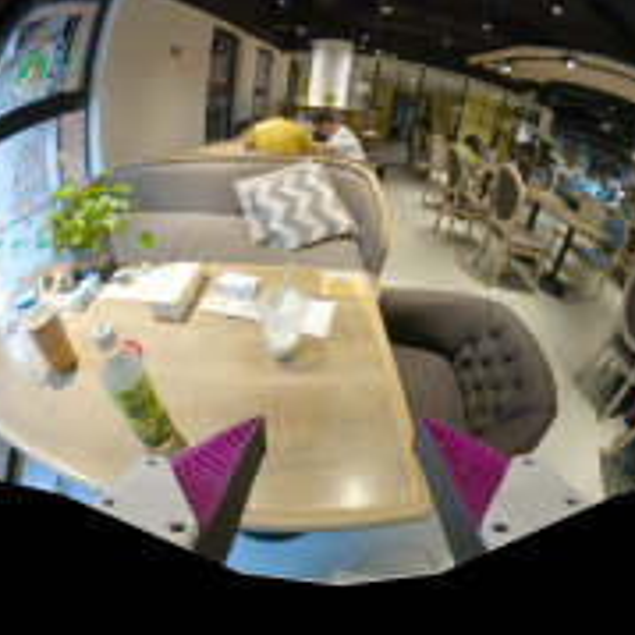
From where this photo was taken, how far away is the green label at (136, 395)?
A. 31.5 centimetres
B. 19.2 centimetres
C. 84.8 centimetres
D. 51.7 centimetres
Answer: A
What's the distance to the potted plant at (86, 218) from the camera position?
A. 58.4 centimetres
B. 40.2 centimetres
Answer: A
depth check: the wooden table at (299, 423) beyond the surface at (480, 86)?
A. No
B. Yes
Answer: A
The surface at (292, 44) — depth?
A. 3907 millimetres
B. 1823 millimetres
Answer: A
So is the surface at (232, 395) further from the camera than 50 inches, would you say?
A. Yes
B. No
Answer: B
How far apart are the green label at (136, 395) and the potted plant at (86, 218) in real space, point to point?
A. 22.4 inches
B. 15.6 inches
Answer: A
